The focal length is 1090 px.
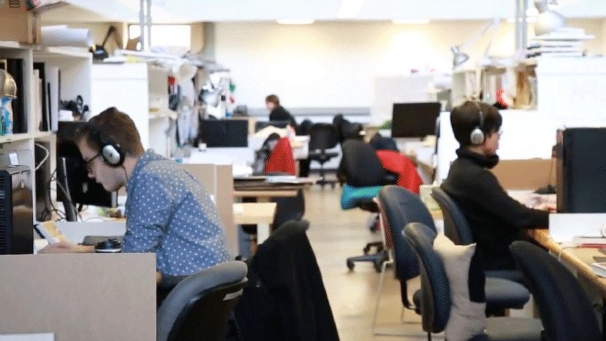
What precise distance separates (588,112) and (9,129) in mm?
3536

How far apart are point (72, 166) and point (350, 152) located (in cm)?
388

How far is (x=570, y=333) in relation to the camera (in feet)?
8.90

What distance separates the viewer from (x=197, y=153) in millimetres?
7910

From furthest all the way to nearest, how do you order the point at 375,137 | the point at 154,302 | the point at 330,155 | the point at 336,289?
the point at 330,155
the point at 375,137
the point at 336,289
the point at 154,302

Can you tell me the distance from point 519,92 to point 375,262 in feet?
5.73

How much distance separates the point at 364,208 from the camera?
8.13 metres

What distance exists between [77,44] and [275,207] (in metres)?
1.56

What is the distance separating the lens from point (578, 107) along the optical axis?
20.1ft

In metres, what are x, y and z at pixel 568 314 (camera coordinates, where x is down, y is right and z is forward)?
(0.36, 0.66, 2.71)

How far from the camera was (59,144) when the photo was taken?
456 centimetres

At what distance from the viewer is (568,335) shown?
8.91 ft

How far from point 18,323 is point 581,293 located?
4.53ft

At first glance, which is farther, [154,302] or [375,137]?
[375,137]

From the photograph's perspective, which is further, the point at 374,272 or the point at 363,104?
the point at 363,104

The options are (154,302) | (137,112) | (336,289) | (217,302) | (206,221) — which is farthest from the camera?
(336,289)

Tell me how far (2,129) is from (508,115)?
3166mm

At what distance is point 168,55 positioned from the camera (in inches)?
267

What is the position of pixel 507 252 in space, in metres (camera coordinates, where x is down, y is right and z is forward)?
(0.35, 0.87, 4.63)

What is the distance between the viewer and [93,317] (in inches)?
89.5

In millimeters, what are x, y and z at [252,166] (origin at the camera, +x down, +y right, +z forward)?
(-35, -402, 8586)

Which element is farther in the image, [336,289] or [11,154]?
[336,289]

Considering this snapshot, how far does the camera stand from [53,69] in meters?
4.51
